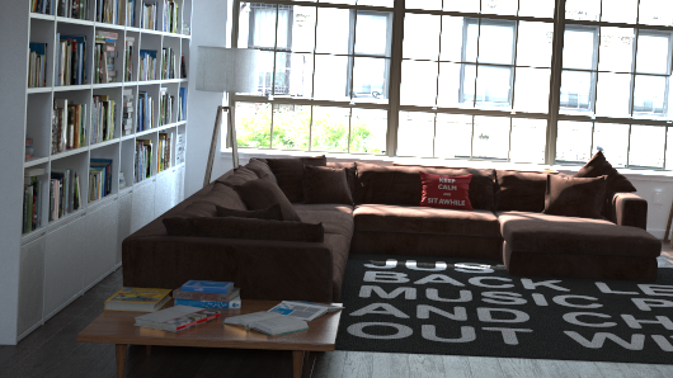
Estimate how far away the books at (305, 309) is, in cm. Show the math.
Edges: (273, 306), (340, 310)
Actual size: about 33.0 cm
Size in the image = sqrt((340 - 273)^2 + (310 - 306)^2) = 67 px
Focal length: about 1130 px
Depth = focal length * actual size / size in the image = 1130 * 33.0 / 67 = 556.6 cm
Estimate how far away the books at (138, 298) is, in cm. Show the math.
Edges: (105, 301), (169, 303)
Actual size: about 31.2 cm
Size in the image = sqrt((169 - 105)^2 + (303 - 301)^2) = 64 px
Depth = focal length * actual size / size in the image = 1130 * 31.2 / 64 = 550.9 cm
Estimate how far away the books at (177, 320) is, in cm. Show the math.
Edges: (135, 324), (220, 313)
Actual size: about 39.5 cm
Size in the image = sqrt((220 - 135)^2 + (324 - 313)^2) = 86 px
Depth = focal length * actual size / size in the image = 1130 * 39.5 / 86 = 519.0 cm
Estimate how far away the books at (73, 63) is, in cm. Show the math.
Edges: (71, 36), (70, 84)
Actual size: about 28.7 cm
Size in the image = sqrt((71 - 70)^2 + (84 - 36)^2) = 48 px
Depth = focal length * actual size / size in the image = 1130 * 28.7 / 48 = 675.6 cm
